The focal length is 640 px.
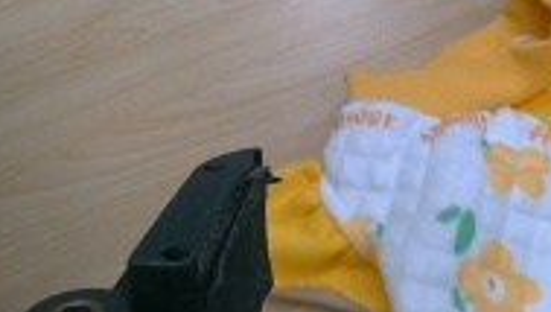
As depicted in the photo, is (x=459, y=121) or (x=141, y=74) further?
(x=141, y=74)

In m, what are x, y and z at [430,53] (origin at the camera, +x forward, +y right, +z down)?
(0.272, 0.068, -0.045)

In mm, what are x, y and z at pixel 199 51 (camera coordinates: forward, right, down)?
(283, -32, -46)

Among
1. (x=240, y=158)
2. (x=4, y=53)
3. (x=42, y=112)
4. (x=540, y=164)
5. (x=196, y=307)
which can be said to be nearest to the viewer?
(x=196, y=307)

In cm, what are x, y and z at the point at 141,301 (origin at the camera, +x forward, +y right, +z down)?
(7.3, -1.5, 1.6)

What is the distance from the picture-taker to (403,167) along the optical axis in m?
0.209

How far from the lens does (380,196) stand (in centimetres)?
20.4

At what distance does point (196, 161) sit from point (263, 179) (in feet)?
0.484

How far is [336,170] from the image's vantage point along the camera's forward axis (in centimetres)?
21.3

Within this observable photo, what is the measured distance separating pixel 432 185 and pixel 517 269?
0.037 meters

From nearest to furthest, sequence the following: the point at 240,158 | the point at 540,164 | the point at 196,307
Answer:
the point at 196,307, the point at 240,158, the point at 540,164

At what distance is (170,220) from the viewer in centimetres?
8.3

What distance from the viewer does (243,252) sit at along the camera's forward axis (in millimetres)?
88

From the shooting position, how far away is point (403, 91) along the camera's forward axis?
23.3 cm

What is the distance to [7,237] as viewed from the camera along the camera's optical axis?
229mm

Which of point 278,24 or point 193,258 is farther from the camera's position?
point 278,24

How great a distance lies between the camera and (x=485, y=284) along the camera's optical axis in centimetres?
18.2

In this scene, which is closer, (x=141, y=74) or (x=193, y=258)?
(x=193, y=258)

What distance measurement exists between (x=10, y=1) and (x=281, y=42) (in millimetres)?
130

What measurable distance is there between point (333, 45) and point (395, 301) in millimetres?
135

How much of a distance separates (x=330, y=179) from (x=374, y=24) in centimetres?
10.4

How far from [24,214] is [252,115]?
0.293ft

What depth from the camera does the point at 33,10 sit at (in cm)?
30.7
